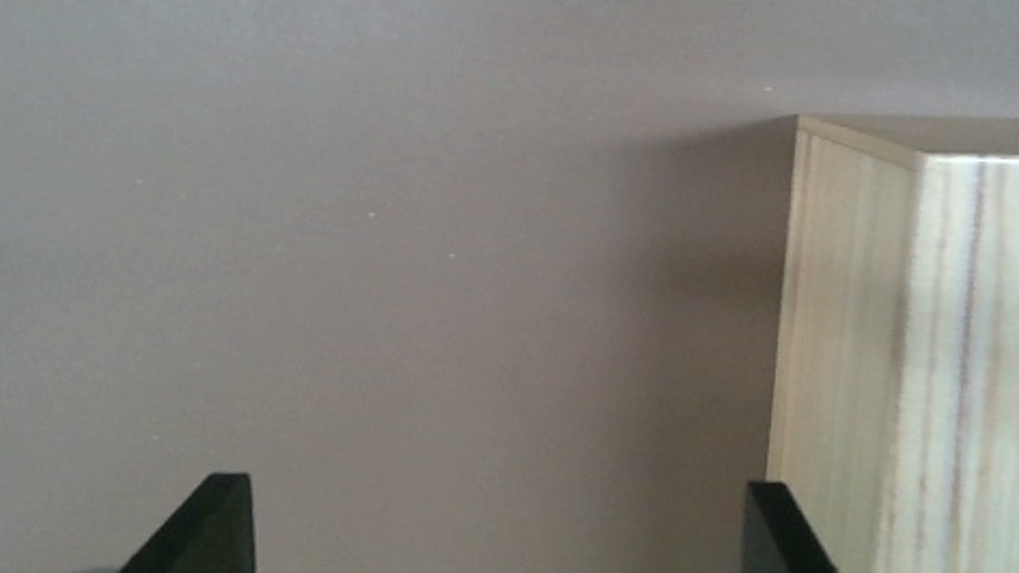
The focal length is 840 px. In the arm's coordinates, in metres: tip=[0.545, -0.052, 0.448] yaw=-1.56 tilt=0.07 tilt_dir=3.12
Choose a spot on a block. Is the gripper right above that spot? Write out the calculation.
Block: pixel (1002, 429)
Going straight down, the gripper lands at: (539, 198)
Gap right in the picture ≈ 0.238 m
Gap up in the picture ≈ -0.094 m
Picture right, in the arm's axes = (cos(yaw), sin(yaw)) = (cos(-1.56), sin(-1.56)) = (0.011, -1.000)
Picture up, in the arm's axes = (-sin(yaw), cos(yaw)) = (1.000, 0.011)
Move = gap right · picture right + gap up · picture up = 0.238 · (0.011, -1.000) + (-0.094) · (1.000, 0.011) = (-0.091, -0.239) m
Target = tip + move = (0.545, -0.052) + (-0.091, -0.239) = (0.454, -0.291) m
Distance to move = √((-0.091)² + (-0.239)²) = 0.256 m
Lined up (within 0.02 m)? 0.256 ≥ 0.02, so no
